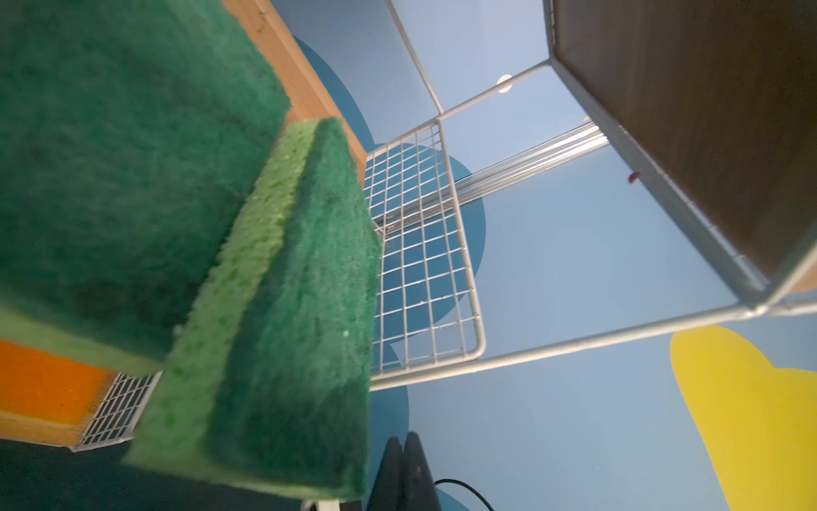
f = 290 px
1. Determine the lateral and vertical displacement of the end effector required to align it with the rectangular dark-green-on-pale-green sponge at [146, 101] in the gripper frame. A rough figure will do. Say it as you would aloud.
sixty-one millimetres to the left; ninety-one millimetres up
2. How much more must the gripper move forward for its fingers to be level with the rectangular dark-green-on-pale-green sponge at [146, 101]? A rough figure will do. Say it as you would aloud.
fifteen millimetres
